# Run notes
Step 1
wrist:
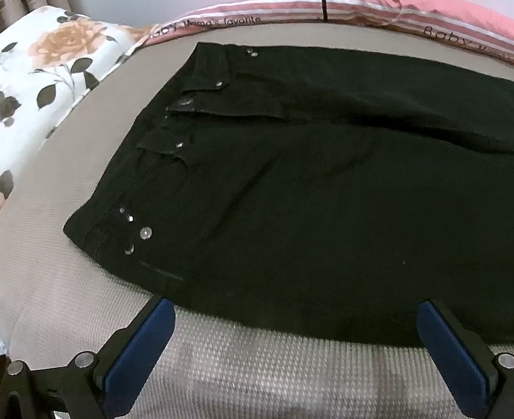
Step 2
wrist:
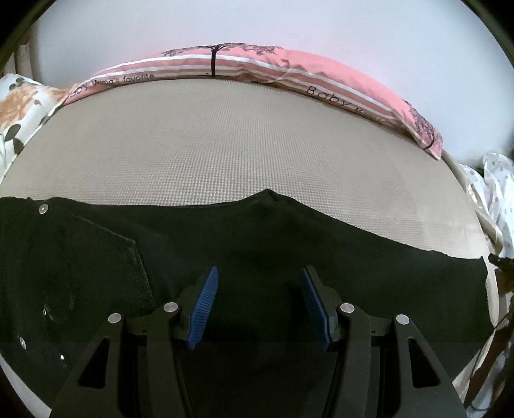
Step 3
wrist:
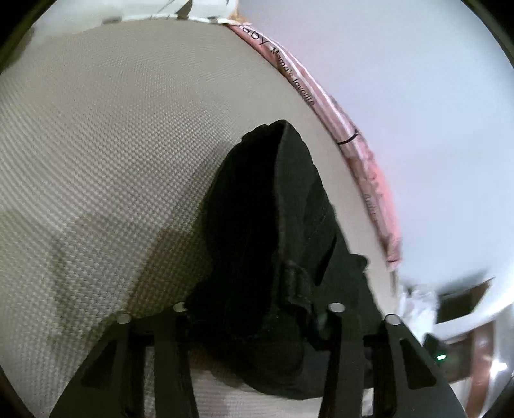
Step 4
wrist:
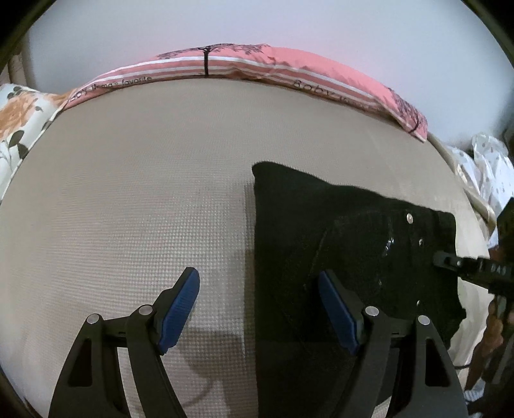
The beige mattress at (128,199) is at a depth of 6.8 inches.
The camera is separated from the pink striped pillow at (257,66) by 12.1 inches.
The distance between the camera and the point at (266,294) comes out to 4.9 inches.
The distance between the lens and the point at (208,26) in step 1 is 19.5 inches.
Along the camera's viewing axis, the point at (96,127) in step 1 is 13.8 inches out.
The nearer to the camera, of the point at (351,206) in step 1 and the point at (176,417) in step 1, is the point at (176,417) in step 1.
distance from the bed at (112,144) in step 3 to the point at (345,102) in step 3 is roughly 25.3 inches
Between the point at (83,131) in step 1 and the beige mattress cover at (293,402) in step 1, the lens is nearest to the beige mattress cover at (293,402) in step 1.
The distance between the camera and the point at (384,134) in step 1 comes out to 9.5 inches.
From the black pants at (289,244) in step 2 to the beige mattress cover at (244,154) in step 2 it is 4.6 inches.
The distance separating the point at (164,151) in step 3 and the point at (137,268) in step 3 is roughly 3.2 inches.
